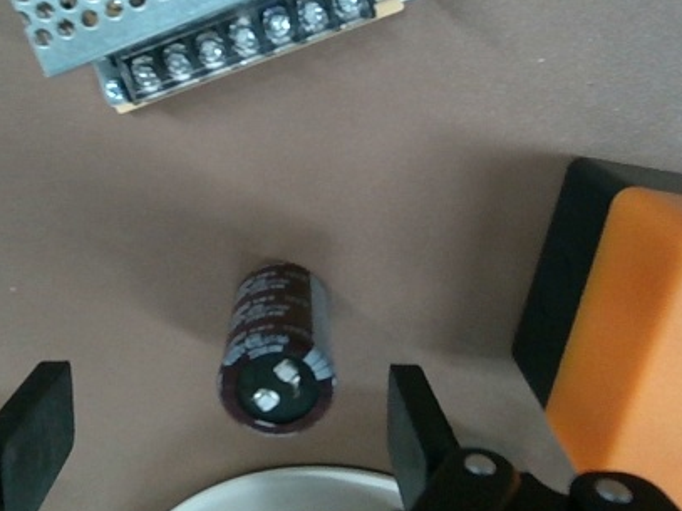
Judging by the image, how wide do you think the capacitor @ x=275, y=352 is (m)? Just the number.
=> 0.026
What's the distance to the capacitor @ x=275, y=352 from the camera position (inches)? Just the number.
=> 6.3
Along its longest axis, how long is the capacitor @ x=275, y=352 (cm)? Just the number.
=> 4.9
